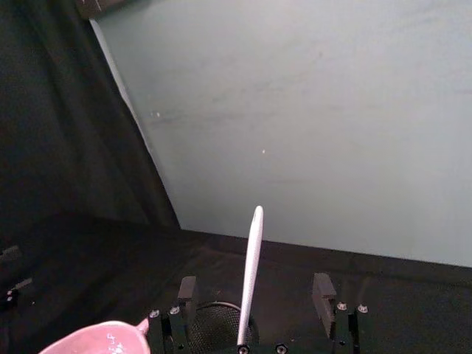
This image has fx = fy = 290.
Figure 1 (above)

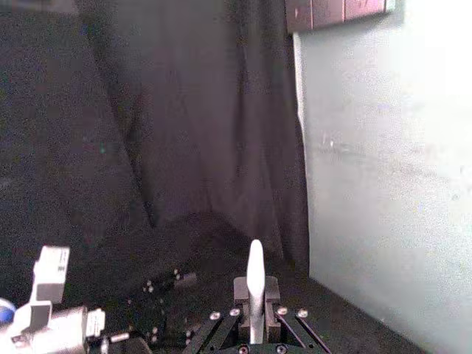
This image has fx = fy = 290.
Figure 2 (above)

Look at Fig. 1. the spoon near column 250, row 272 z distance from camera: 24.5 cm
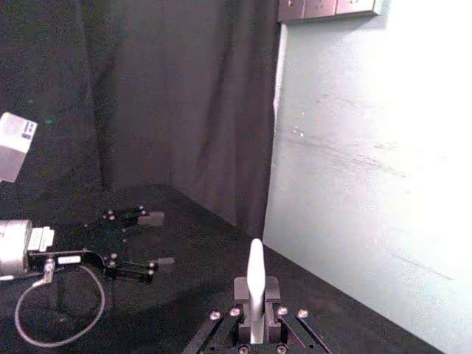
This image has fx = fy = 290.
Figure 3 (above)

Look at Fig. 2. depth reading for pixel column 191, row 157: 84.9 cm
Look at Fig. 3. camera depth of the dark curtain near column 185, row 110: 82.0 cm
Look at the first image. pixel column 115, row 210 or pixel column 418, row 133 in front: pixel column 418, row 133
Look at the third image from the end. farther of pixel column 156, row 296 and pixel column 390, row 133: pixel column 390, row 133
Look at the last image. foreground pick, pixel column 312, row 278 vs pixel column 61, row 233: pixel column 61, row 233
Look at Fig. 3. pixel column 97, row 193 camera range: 77.0 cm
